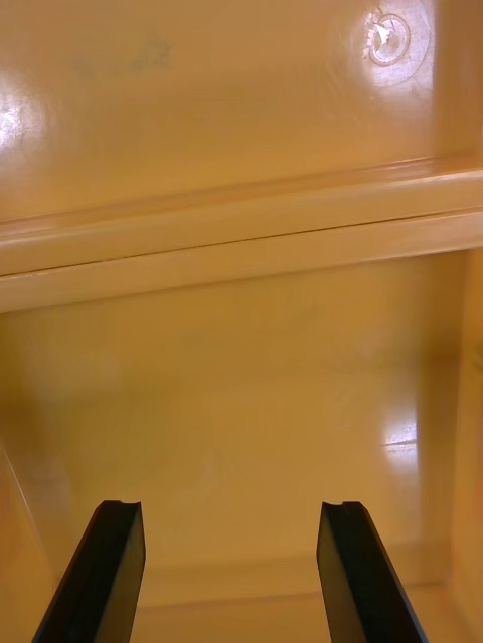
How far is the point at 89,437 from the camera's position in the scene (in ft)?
0.859

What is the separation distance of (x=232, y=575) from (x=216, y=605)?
1.40 inches

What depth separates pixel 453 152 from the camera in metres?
0.204

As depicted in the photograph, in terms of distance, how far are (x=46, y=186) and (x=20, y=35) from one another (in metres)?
0.068

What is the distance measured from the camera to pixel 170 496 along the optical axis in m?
0.278

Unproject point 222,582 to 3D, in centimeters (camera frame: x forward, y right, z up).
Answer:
(30.6, -0.8, -20.4)

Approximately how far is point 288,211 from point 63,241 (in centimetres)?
8.9

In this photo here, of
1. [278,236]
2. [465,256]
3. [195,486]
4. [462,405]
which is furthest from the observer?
[195,486]

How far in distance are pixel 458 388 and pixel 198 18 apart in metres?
0.252

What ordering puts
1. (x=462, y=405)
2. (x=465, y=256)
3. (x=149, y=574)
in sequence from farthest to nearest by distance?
(x=149, y=574)
(x=462, y=405)
(x=465, y=256)

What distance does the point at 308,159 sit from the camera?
20.5 cm

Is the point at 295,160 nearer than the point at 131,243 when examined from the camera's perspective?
No

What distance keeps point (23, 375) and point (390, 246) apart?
0.730 ft

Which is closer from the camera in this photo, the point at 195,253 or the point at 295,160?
the point at 195,253

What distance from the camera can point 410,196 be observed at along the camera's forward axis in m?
0.149

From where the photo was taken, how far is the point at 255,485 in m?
0.275

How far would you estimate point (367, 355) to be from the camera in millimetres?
242

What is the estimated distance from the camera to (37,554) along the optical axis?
11.53 inches

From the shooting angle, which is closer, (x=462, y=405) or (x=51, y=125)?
(x=51, y=125)

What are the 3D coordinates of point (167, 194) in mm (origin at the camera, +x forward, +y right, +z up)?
(211, -35, 67)

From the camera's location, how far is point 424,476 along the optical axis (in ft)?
0.895

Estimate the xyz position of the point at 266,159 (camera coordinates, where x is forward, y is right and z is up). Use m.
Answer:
(0.205, 0.017, 0.084)

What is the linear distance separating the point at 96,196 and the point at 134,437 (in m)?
0.153
